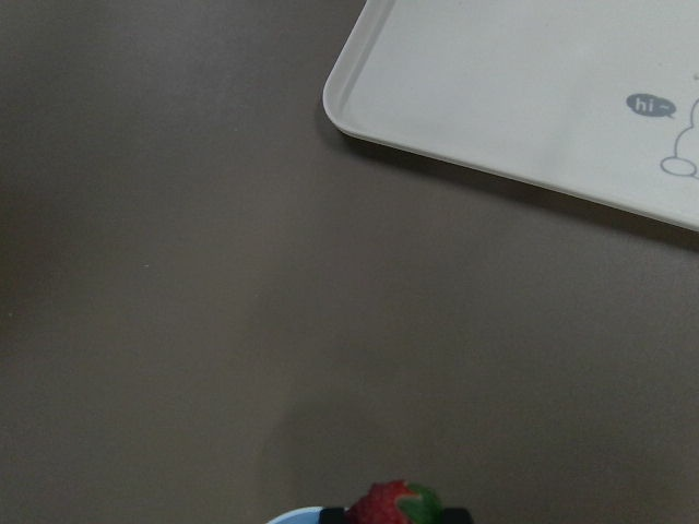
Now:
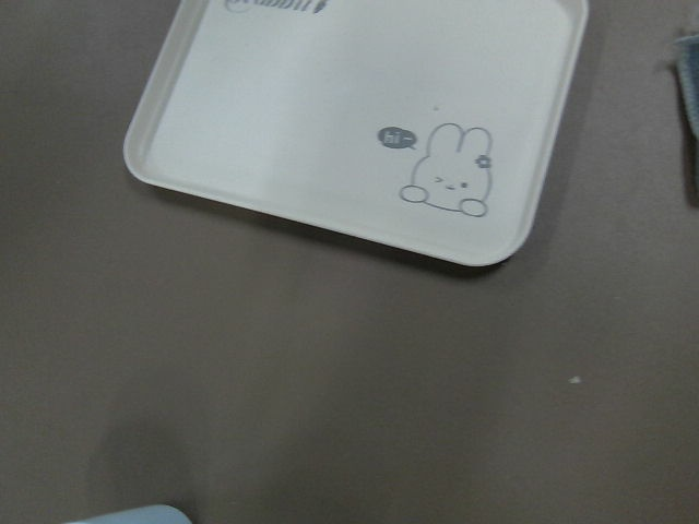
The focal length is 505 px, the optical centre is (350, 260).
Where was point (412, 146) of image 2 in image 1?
[670, 116]
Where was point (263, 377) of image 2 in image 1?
[488, 362]
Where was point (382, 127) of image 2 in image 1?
[632, 93]
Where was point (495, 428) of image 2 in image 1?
out of view
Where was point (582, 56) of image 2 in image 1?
out of view
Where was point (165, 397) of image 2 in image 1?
[359, 376]
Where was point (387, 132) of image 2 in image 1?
[638, 99]
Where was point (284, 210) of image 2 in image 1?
[513, 173]
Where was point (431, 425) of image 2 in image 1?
out of view
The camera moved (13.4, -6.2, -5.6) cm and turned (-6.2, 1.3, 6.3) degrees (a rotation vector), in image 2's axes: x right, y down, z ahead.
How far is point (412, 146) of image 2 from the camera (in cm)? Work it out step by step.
Same point in image 1: (670, 116)
Lens distortion: small
Without the rotation = (670, 116) rotated by (6.2, -1.3, -6.3) degrees = (646, 22)
Disparity in x = 646 - 412 = 234 px
Pixels from centre = 646 - 350 = 296 px
Depth = (focal length · move right - pixels from centre · move ahead) / disparity = (505 · 13.4 - 296 · (-5.6)) / 234 = (6767 - (-1657.6)) / 234 = 8424.6 / 234 = 36.0 cm
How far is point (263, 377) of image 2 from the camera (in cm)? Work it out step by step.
Same point in image 1: (488, 362)
Lens distortion: small
Without the rotation = (488, 362) rotated by (6.2, -1.3, -6.3) degrees = (481, 291)
Disparity in x = 481 - 263 = 218 px
Pixels from centre = 481 - 350 = 131 px
Depth = (focal length · move right - pixels from centre · move ahead) / disparity = (505 · 13.4 - 131 · (-5.6)) / 218 = (6767 - (-733.6)) / 218 = 7500.6 / 218 = 34.4 cm
